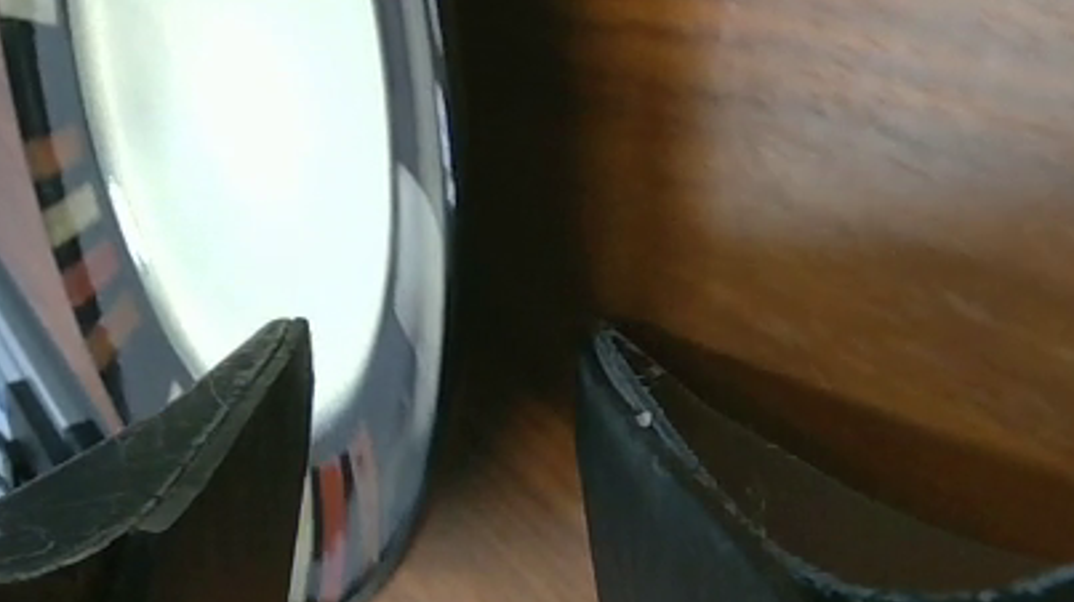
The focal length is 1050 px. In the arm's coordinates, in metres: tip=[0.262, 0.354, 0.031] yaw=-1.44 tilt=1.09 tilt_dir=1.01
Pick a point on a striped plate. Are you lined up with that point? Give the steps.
Striped plate: at (227, 41)
Where the gripper would land if lowered straight down: (438, 342)
Error right in the picture ~ -0.092 m
Error up in the picture ~ 0.033 m
Picture right, in the arm's axes = (cos(yaw), sin(yaw)) = (cos(-1.44), sin(-1.44)) = (0.130, -0.991)
Picture up, in the arm's axes = (-sin(yaw), cos(yaw)) = (0.991, 0.130)
Move = error right * picture right + error up * picture up = -0.092 * (0.130, -0.991) + 0.033 * (0.991, 0.130) = (0.021, 0.095) m
Goal = tip + move = (0.262, 0.354) + (0.021, 0.095) = (0.283, 0.449) m
Length of the move = sqrt(0.021**2 + 0.095**2) = 0.097 m
Lined up (within 0.02 m)? 0.097 >= 0.02, so no
